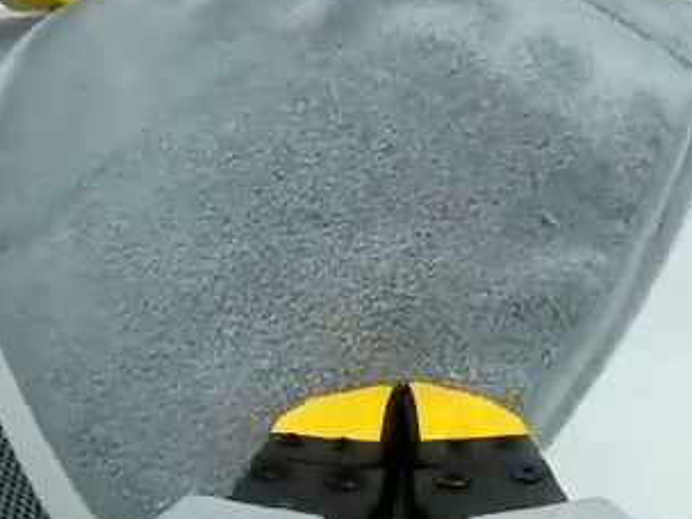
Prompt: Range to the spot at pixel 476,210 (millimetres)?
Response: Close to 148 mm.

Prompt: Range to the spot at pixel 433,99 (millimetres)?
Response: Close to 169 mm.

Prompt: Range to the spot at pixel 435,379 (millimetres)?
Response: Close to 128 mm.

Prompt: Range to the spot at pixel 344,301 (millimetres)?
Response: Close to 139 mm.

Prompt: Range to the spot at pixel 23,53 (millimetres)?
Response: Close to 199 mm.

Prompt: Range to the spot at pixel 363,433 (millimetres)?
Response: Close to 93 mm.

